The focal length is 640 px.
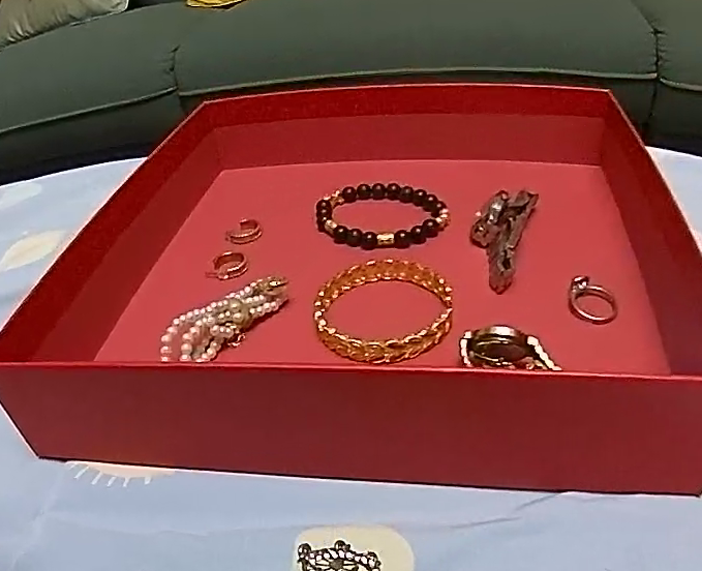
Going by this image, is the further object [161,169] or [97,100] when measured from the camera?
[97,100]

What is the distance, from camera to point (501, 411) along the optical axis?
0.162 metres

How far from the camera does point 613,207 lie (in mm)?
313

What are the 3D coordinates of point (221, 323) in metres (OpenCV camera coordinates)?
(-0.052, 0.014, 0.252)

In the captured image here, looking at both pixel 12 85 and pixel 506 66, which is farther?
pixel 12 85

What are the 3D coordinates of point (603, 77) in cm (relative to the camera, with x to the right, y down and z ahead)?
(34.0, -30.3, 80.4)

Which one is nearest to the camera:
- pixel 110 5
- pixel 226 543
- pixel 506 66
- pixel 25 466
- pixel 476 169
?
pixel 226 543

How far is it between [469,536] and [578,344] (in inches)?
3.78

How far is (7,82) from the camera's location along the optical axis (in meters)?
1.020

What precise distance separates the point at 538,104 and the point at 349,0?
27.61 inches

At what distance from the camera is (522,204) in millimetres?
304

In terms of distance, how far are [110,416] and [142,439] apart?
0.013 meters

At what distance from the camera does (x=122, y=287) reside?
0.932ft

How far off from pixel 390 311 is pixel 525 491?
0.338 feet

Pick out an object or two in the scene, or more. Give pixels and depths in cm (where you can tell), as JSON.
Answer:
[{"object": "green sofa", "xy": [444, 35], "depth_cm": 83.9}, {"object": "red tray", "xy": [340, 428], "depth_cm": 17.7}, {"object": "gold bangle", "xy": [386, 311]}, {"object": "watch", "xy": [506, 237], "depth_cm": 28.4}, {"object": "ring", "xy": [590, 302]}, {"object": "dark bead bracelet", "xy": [382, 220]}]

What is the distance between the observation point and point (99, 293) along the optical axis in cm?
26.5

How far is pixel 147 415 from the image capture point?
0.614 ft

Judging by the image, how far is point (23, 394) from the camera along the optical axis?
0.633ft
